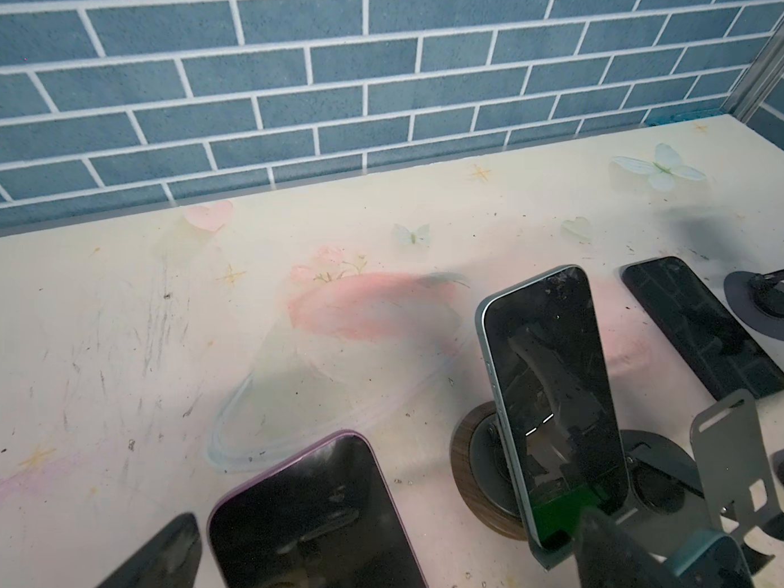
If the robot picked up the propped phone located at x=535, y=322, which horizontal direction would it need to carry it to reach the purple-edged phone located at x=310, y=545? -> left
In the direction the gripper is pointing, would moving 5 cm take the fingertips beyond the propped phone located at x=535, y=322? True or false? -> false
